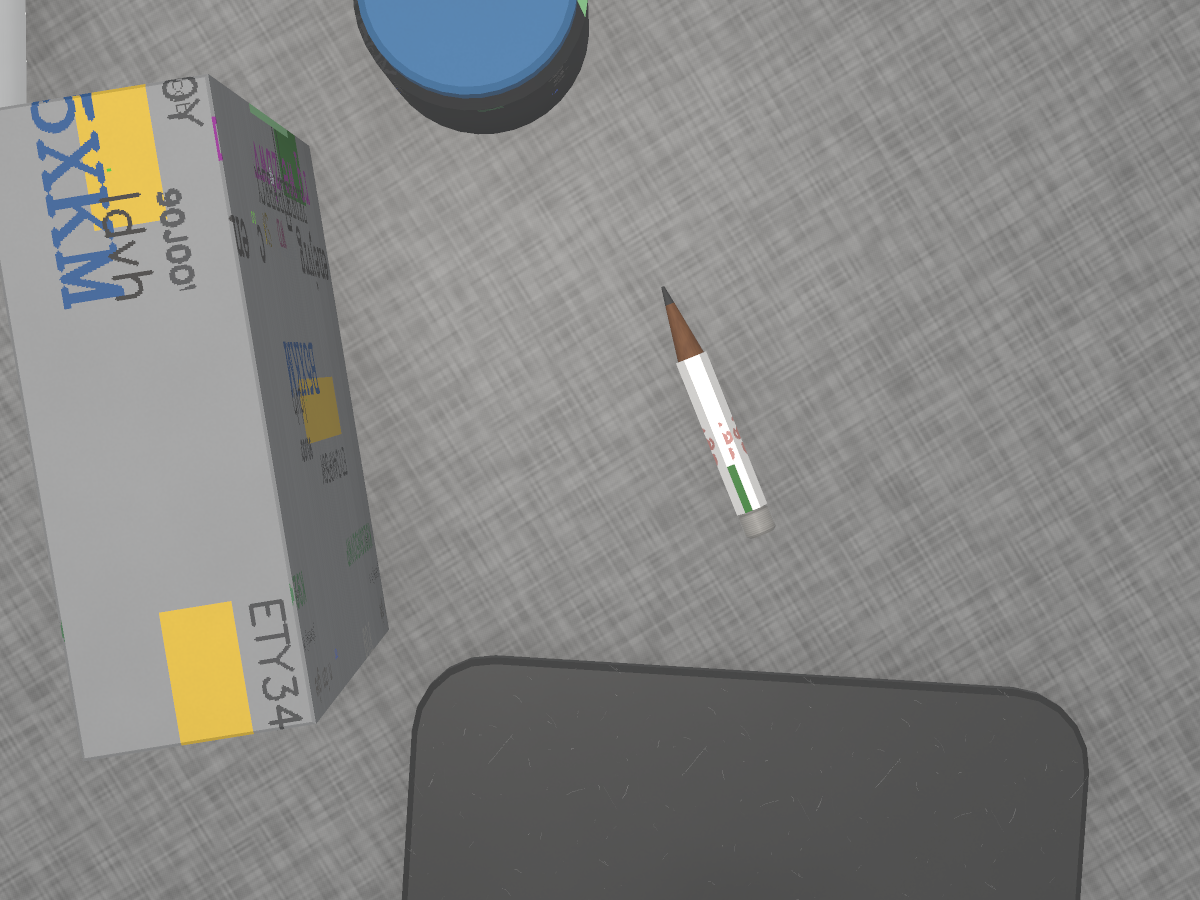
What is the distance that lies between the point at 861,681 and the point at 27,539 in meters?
0.275

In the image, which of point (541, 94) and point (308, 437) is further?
point (541, 94)

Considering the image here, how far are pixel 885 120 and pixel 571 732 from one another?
0.223 meters

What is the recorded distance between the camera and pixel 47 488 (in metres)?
0.613

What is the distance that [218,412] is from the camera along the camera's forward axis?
2.008 feet

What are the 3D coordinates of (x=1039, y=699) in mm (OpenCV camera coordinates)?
(142, 81, 819)

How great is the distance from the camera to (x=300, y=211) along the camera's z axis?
2.505ft

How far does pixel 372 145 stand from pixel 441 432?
9.6 centimetres

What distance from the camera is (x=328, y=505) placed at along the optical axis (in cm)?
71.4

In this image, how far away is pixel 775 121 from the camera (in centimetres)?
82.1

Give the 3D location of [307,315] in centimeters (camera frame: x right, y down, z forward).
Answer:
(-8.5, -3.9, 73.8)

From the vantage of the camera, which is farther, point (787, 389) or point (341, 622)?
point (787, 389)

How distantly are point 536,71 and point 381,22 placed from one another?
0.046 metres

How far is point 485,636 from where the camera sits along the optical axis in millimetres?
828

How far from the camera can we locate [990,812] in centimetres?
82.0

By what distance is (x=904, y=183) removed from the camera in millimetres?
822
